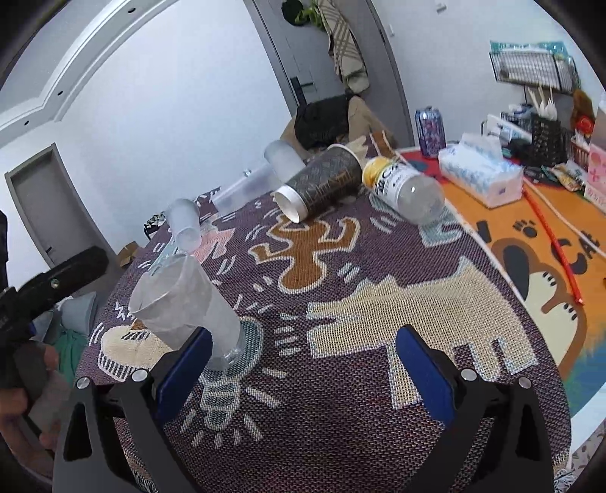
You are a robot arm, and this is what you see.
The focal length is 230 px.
Q1. Please tell me whether the can @ (428,118) or the tissue pack is farther from the camera.
A1. can

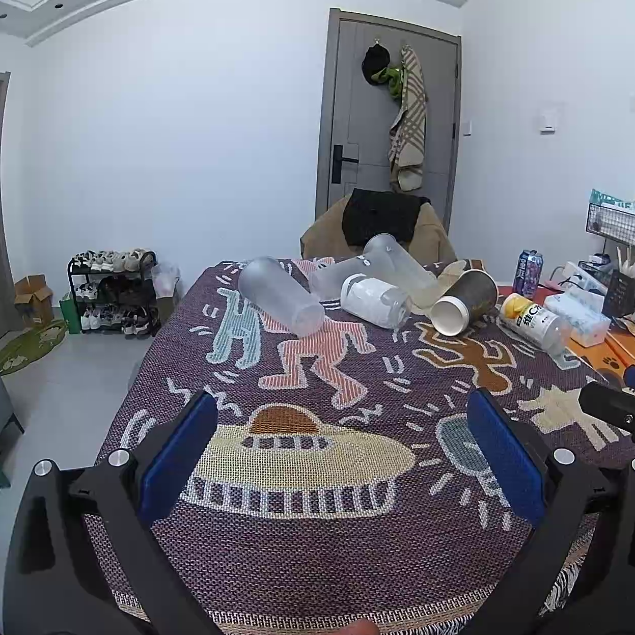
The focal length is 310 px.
Q2. Please tell me whether the frosted plastic cup @ (265,284) or the patterned cloth @ (341,494) is farther from the camera.
A2. frosted plastic cup

